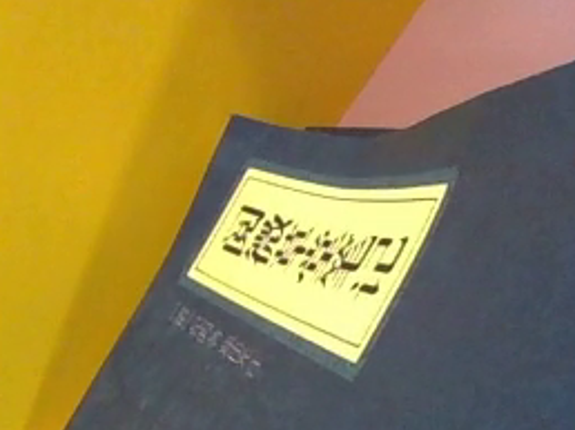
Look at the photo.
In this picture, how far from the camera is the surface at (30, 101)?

21.2 cm

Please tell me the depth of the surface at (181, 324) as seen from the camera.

19.3 cm

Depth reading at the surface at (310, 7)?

24.1 cm

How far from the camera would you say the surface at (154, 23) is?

22.2 cm

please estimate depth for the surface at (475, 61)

21.8 cm

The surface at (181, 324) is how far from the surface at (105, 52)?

7.1 cm

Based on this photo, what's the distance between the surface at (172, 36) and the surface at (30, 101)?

3.9 cm

